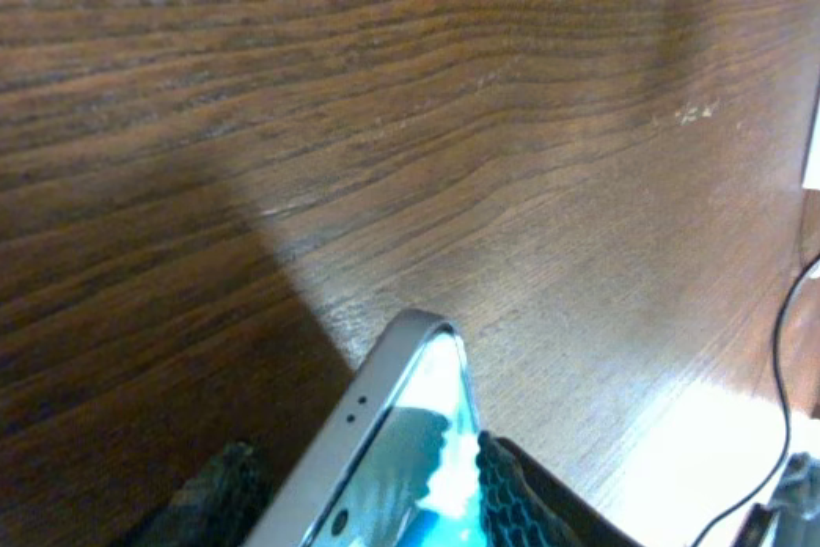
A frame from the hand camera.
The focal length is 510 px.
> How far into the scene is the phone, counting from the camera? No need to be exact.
around 7 centimetres
